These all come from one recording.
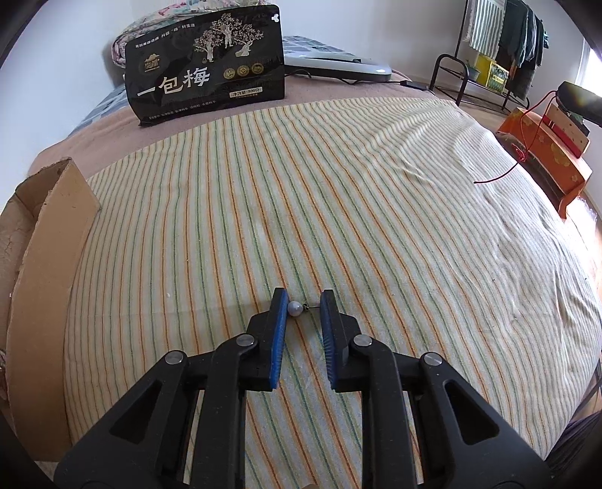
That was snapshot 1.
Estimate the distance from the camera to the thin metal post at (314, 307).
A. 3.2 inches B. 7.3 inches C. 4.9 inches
C
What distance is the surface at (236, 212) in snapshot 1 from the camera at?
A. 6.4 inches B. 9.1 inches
A
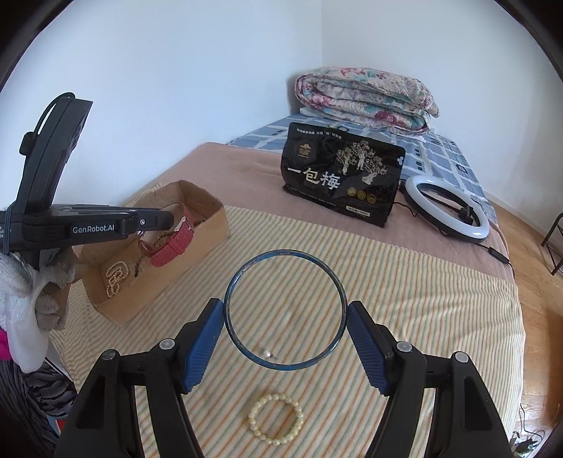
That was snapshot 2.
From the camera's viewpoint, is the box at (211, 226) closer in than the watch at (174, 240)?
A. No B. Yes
A
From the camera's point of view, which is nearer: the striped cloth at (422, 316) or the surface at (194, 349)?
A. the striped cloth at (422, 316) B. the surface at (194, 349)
B
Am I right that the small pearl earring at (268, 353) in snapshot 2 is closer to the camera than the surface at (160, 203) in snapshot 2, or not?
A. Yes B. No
A
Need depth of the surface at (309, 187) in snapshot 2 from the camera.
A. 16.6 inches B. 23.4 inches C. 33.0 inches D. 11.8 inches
A
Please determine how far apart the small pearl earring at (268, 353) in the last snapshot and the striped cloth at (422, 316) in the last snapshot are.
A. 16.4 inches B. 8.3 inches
B
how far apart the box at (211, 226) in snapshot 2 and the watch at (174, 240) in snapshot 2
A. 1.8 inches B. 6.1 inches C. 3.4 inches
B
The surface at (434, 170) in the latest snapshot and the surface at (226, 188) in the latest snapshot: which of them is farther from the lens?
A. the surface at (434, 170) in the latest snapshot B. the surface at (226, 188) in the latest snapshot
A
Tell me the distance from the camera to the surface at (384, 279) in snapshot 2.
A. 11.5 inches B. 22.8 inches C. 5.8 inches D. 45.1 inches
A
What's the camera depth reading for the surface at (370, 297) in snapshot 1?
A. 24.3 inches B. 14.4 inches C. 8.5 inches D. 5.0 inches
D
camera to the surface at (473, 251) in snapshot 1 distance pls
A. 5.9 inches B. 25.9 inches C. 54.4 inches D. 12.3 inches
A
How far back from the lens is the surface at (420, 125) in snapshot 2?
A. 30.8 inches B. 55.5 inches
A
